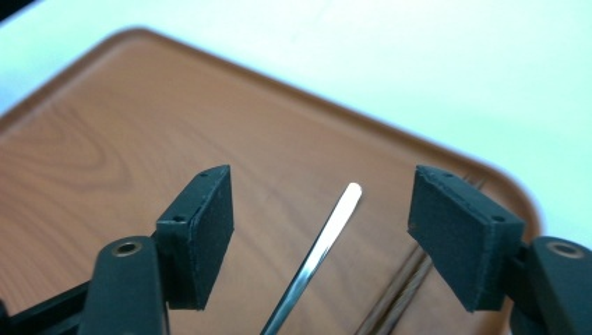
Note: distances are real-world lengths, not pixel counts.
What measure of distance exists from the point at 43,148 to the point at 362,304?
270 mm

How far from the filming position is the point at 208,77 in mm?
257

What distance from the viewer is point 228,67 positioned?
0.252 meters

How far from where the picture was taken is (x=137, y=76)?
0.276 metres

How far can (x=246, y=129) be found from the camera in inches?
8.64

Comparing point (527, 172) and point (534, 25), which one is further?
point (534, 25)

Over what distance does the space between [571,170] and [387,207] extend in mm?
104

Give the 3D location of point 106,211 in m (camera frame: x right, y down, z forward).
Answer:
(-0.127, 0.030, 0.203)

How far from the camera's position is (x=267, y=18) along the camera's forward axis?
292mm

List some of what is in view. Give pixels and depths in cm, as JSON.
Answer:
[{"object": "handle", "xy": [324, 242], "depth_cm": 16.7}]

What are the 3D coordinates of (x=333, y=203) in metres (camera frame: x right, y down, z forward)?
(0.022, 0.021, 0.179)

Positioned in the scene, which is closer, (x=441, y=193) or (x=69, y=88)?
(x=441, y=193)

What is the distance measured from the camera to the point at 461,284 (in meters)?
0.077

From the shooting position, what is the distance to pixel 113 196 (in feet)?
0.683

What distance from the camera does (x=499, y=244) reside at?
67mm

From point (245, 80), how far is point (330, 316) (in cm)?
18.3

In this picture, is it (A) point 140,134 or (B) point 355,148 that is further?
(A) point 140,134

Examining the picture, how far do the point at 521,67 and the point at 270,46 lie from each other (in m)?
0.194
